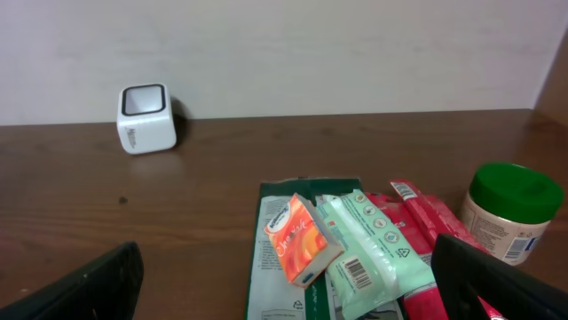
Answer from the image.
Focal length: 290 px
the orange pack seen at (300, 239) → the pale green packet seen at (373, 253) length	0.065 meters
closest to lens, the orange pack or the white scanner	The orange pack
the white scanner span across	0.086 meters
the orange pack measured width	0.054 meters
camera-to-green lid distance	0.248 meters
